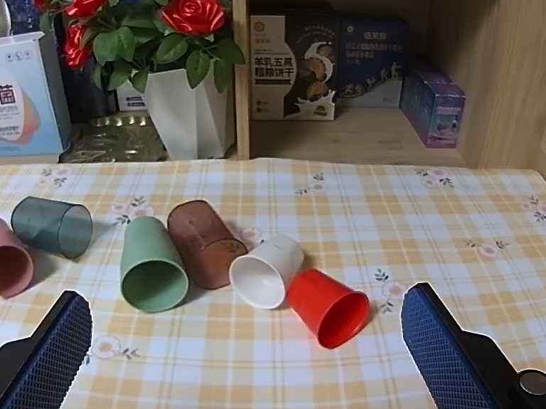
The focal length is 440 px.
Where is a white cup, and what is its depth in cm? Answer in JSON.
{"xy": [259, 276], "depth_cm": 48.1}
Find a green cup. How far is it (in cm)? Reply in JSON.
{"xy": [152, 276], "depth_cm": 49.7}
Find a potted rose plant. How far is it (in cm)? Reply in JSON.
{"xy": [149, 13], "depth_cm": 56.6}
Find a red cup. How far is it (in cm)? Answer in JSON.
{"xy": [339, 321], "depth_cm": 43.4}
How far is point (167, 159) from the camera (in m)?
0.79
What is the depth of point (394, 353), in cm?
40.4
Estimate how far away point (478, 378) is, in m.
0.07
